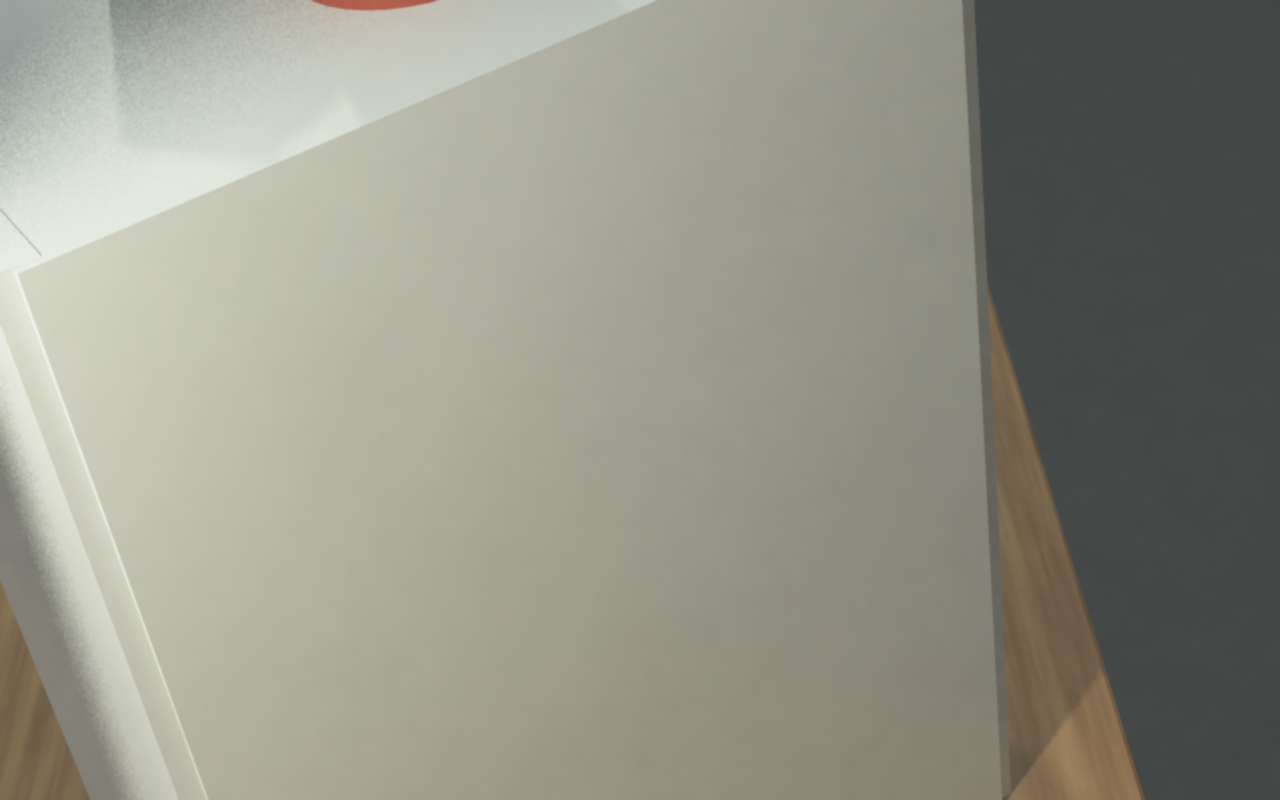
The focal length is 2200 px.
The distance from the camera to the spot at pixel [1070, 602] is 40.6 in.
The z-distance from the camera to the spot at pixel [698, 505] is 29.5 in.
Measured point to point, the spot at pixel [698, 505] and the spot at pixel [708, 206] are 4.5 in apart.
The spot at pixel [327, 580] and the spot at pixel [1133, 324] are 71.4 in apart.
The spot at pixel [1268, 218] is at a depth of 98.2 in.
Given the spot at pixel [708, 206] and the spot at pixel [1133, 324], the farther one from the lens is the spot at pixel [1133, 324].
